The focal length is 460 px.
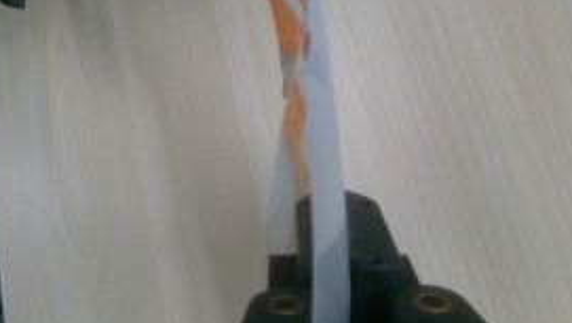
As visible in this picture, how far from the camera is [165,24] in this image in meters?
0.372

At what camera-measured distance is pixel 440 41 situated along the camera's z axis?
1.225ft

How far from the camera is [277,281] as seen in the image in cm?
8.7

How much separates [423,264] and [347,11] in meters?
0.208

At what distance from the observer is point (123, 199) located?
33.4 centimetres

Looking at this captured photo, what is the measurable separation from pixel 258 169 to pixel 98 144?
12.1cm

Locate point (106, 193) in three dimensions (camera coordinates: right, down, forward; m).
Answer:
(-0.131, 0.024, 0.335)

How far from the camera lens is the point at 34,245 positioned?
323 mm

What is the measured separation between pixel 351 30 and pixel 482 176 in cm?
15.3

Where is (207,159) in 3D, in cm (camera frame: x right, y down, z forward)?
(-5.8, -0.1, 34.4)

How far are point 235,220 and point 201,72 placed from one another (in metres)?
0.119

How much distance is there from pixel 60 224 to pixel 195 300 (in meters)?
0.112

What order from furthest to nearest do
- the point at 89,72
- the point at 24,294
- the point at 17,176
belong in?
the point at 89,72, the point at 17,176, the point at 24,294

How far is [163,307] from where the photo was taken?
1.032 ft

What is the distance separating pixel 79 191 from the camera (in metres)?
0.334

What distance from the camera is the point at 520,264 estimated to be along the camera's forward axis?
1.078 feet

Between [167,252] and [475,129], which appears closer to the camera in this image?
[167,252]

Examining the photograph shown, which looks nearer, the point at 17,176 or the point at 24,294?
the point at 24,294

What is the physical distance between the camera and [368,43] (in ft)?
1.220

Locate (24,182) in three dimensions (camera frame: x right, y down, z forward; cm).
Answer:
(-19.1, 1.6, 33.5)

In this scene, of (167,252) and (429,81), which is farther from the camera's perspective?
(429,81)

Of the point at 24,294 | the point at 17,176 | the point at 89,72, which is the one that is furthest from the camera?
the point at 89,72

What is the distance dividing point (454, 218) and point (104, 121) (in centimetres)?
27.2
